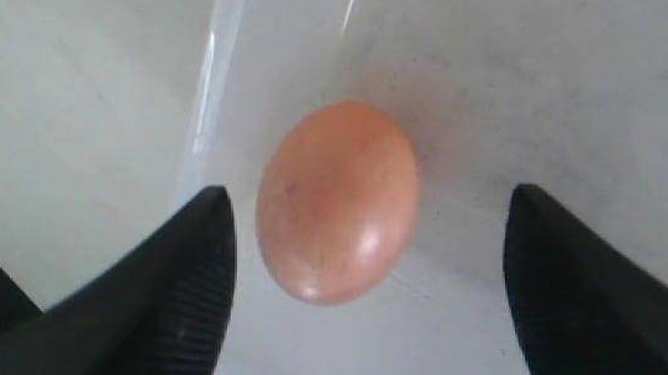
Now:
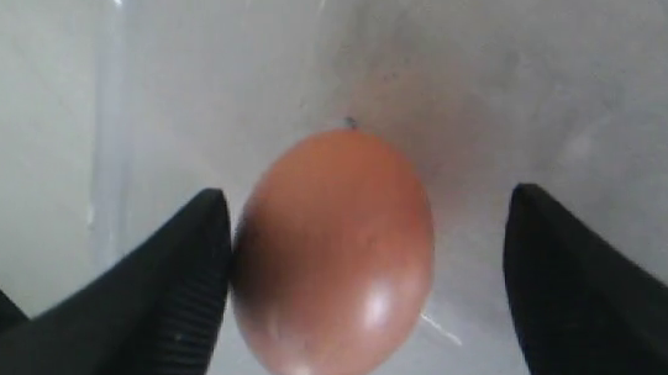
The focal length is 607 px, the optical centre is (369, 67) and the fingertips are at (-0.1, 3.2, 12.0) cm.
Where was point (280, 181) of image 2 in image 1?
[299, 140]
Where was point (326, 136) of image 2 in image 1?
[339, 105]
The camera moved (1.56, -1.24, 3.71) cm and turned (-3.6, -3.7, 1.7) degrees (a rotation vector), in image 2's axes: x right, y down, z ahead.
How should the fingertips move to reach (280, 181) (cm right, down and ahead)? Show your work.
In image 1: (299, 140)
Lens distortion: small
Corrected for the turn = (299, 140) rotated by (3.6, 3.7, -1.7) degrees = (340, 103)
Parallax in y = 103 - 181 = -78 px
Pixels from centre = 103 - 67 = 36 px
Depth = (focal length * move down - pixels from centre * move ahead) / parallax = (607 * (-1.24) - 36 * 3.71) / (-78) = (-752.68 - 133.56) / (-78) = -886.24 / (-78) = 11.4 cm
Right of the camera = (x - centre x) * depth / focal length = (280 - 369) * 11.4 / 607 = -1.7 cm
Down from the camera = (y - centre y) * depth / focal length = (181 - 67) * 11.4 / 607 = 2.1 cm
Offset = (right, down, depth) - fingertips = (-1.7, 2.1, 11.4) - (-0.1, 3.2, 12.0) = (-1.6, -1.1, -0.6) cm
Would closing now pinch that exact spot? maybe
